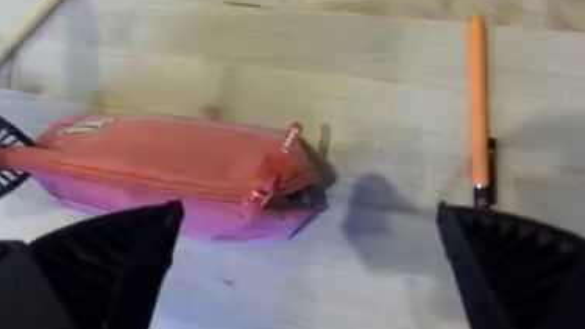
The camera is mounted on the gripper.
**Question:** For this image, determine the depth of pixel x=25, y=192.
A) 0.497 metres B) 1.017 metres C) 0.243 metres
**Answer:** A) 0.497 metres

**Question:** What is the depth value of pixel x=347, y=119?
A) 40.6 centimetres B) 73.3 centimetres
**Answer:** A) 40.6 centimetres

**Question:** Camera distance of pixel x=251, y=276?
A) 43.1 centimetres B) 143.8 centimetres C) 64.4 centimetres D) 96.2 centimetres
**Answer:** A) 43.1 centimetres

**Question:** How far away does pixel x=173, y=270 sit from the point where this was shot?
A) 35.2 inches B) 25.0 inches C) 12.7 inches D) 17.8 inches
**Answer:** D) 17.8 inches

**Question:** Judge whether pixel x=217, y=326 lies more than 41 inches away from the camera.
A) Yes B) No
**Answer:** B) No

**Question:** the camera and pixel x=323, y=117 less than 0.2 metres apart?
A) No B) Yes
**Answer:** A) No

